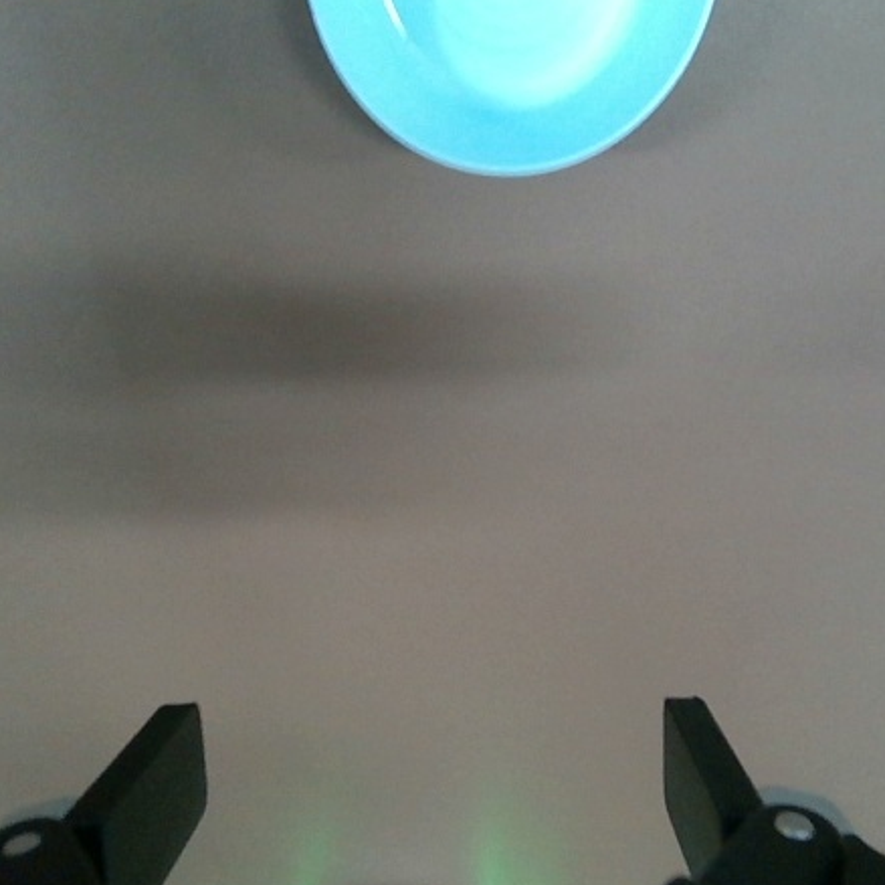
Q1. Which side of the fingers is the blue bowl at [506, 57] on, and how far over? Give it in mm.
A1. 19 millimetres to the right.

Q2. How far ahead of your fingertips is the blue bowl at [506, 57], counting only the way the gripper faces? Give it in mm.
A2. 126 millimetres or so.

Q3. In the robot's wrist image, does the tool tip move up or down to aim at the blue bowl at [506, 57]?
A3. Up from the camera's view.

